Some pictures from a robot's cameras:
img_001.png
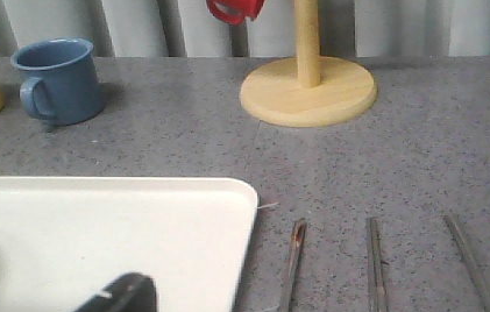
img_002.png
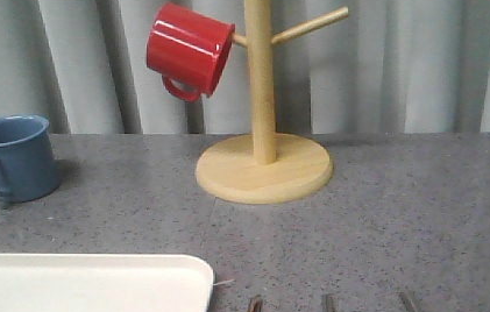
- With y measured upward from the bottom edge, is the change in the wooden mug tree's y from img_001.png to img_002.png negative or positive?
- negative
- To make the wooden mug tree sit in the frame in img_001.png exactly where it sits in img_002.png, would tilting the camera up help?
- yes
